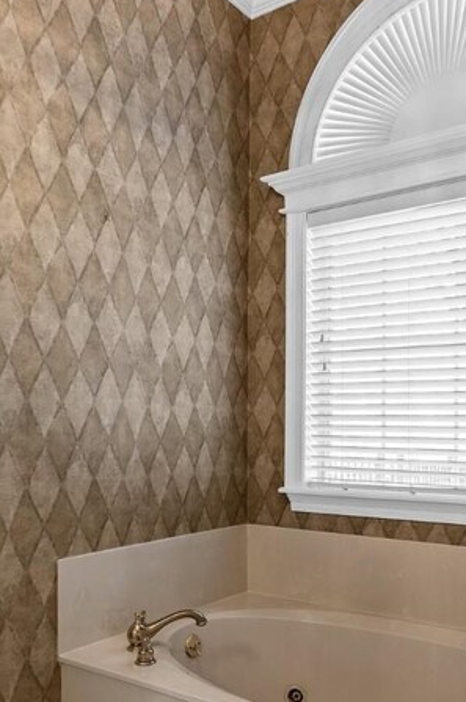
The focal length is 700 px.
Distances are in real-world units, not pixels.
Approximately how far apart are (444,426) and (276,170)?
126 cm

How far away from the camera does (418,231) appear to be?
100 inches

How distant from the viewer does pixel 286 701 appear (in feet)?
7.61

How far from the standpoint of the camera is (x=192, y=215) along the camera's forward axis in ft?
8.92

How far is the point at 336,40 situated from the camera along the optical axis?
283cm

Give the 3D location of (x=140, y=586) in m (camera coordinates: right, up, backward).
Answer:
(-0.32, -0.81, -2.34)

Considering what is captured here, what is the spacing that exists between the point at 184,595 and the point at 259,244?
4.75ft

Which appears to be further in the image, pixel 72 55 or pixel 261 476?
pixel 261 476

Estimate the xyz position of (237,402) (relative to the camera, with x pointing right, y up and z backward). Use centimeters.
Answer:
(2, -22, -289)

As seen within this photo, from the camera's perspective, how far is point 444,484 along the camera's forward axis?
2.39 metres

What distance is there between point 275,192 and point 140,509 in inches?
55.2

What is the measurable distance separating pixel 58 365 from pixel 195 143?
1.10 m

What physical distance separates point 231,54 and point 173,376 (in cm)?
138

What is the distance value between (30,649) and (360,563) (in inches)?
47.3

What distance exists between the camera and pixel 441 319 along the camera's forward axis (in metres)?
2.47

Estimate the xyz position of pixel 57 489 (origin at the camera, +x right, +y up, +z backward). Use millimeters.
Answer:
(-530, -425, -2105)

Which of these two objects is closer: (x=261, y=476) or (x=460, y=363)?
(x=460, y=363)

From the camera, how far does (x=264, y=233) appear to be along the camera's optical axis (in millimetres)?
2980

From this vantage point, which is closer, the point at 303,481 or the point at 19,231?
the point at 19,231

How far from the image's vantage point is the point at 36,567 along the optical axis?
2.02 meters

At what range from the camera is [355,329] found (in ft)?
8.77
